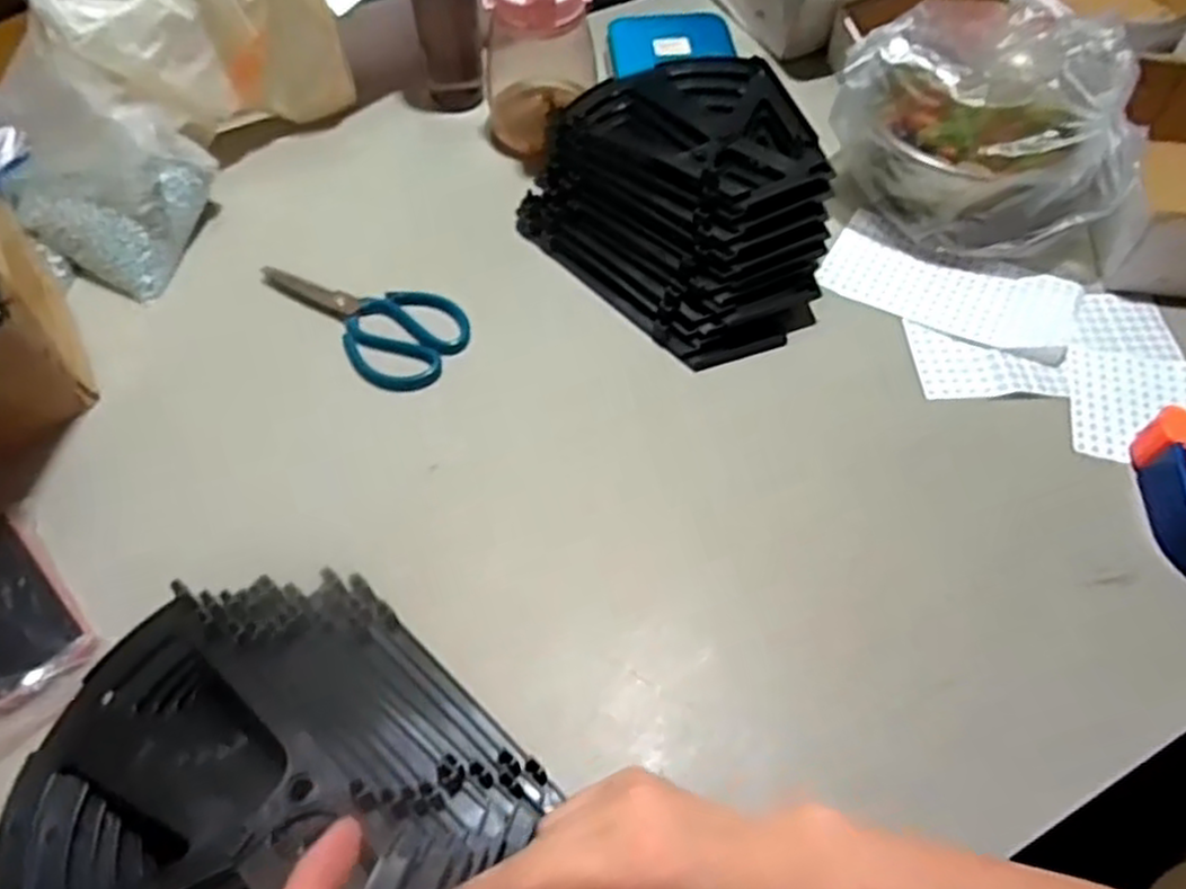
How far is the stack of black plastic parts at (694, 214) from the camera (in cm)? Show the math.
Endpoints: (516, 214), (829, 214)
True span ≈ 30.7 cm
Span in pixels = 829 - 516 = 313 px
Focal length ≈ 830 px
Distance from the camera = focal length × true span / span in pixels = 830 × 30.7 / 313 = 81.4 cm
